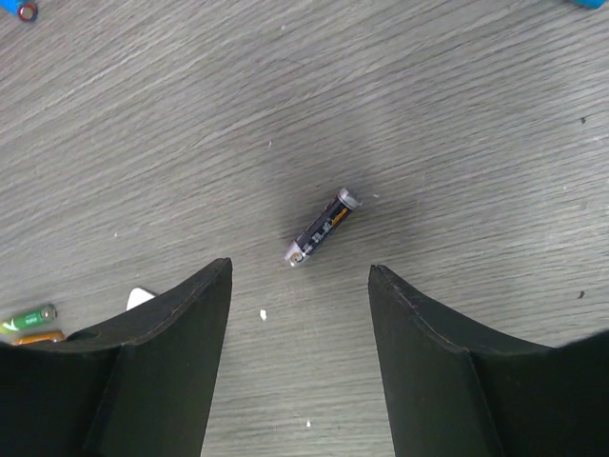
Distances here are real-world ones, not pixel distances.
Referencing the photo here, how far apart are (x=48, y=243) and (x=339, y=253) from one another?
0.181 metres

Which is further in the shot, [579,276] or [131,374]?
[579,276]

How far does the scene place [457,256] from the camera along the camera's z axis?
154mm

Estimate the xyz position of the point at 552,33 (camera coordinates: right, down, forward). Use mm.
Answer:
(87, -68, 130)

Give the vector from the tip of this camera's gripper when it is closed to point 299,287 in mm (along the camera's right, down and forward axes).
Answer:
(0, 10, 29)

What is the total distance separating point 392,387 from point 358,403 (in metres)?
0.082

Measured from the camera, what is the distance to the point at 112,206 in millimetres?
204

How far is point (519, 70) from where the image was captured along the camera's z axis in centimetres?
13.5

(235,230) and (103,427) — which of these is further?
(235,230)

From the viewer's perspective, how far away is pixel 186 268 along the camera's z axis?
0.644 ft

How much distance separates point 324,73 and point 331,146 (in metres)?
0.030

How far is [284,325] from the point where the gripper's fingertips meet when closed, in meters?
0.047

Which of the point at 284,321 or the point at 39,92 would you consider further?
the point at 39,92

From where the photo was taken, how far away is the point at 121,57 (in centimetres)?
18.5

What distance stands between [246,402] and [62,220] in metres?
0.150

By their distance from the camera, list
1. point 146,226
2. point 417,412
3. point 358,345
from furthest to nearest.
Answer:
point 146,226
point 358,345
point 417,412

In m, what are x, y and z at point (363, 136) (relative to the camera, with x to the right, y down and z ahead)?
(0.024, -0.038, 0.156)

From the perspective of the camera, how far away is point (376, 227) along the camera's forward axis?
0.530 feet

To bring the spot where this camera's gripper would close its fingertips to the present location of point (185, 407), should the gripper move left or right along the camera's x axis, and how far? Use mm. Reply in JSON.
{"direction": "left", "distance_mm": 27}

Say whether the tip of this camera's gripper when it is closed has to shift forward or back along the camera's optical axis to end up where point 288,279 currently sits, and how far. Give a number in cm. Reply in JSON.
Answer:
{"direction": "forward", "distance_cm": 3.0}

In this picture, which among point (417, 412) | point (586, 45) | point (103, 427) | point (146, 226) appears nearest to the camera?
point (103, 427)

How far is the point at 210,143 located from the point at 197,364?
0.110m

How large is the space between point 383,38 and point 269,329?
0.142 m

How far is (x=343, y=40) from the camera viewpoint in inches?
5.97

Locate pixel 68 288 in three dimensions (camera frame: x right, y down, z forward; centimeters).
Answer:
(-14.6, 3.7, 22.6)

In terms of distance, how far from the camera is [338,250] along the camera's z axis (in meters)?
0.169

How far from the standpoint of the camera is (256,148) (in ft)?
0.564
